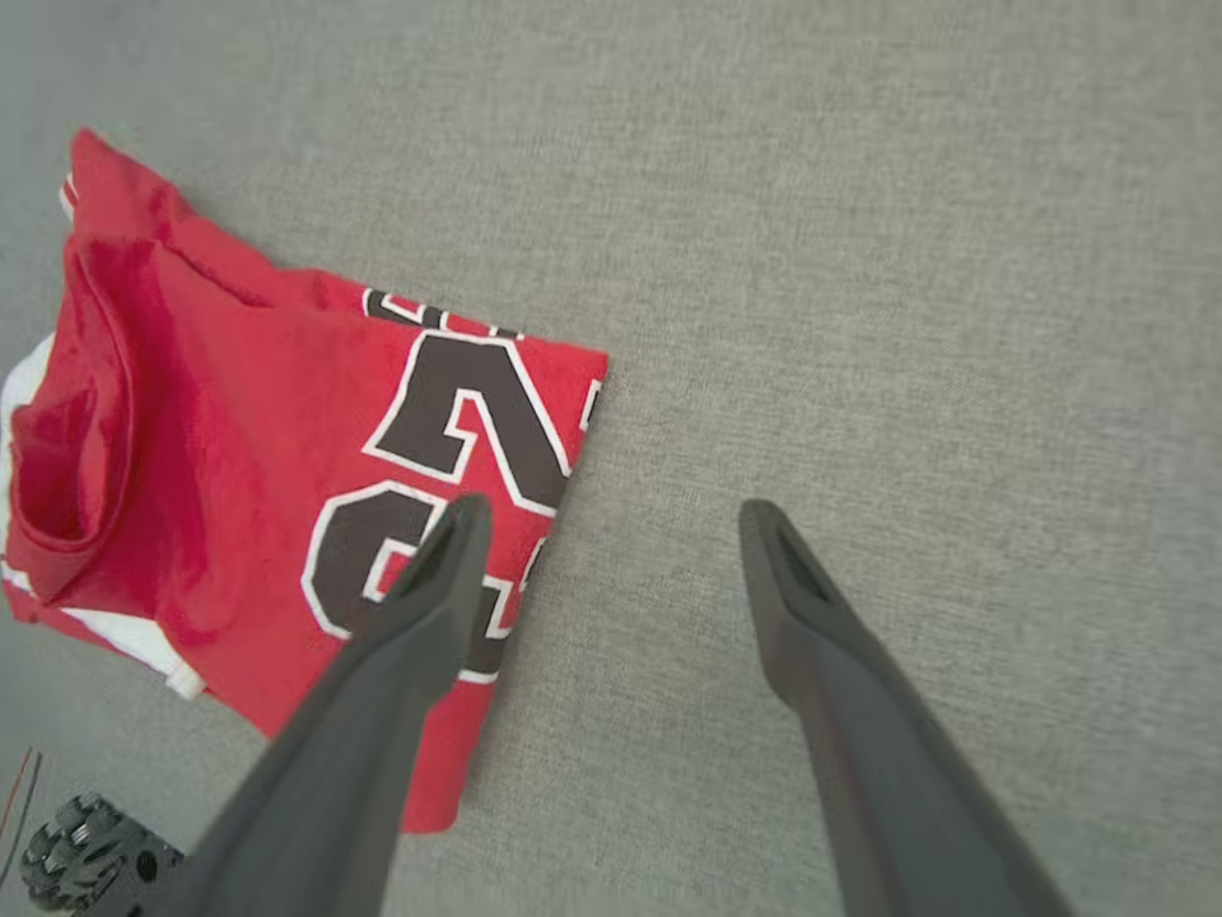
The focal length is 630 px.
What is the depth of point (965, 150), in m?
0.16
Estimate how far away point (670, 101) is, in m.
0.19
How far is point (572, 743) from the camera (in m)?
0.18
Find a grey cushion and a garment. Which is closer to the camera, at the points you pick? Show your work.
Grey cushion: pixel (968, 250), depth: about 15.8 cm
Garment: pixel (255, 412), depth: about 19.6 cm
Depths: 15.8 < 19.6
Answer: grey cushion
